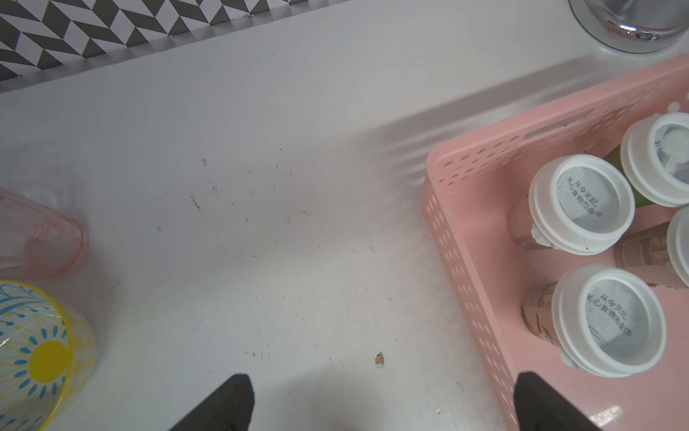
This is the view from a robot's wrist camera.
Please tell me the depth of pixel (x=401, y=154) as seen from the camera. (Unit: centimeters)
29.3cm.

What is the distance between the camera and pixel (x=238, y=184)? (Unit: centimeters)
29.6cm.

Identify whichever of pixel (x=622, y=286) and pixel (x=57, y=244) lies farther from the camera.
Pixel (x=57, y=244).

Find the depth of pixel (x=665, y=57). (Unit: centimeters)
30.7cm.

